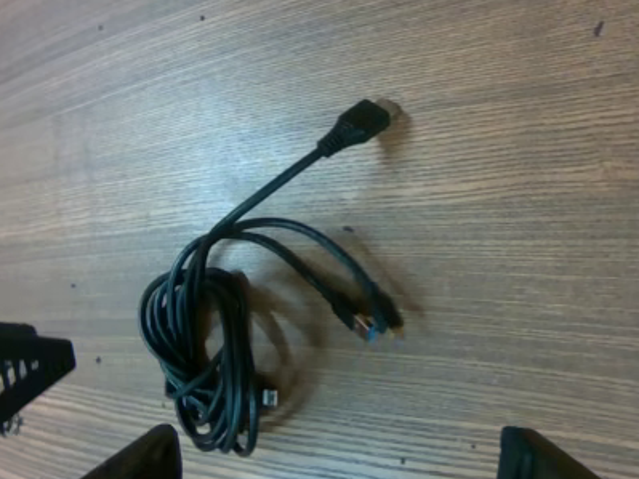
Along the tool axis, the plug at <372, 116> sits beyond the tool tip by 0.232 metres.
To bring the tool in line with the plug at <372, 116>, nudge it right.
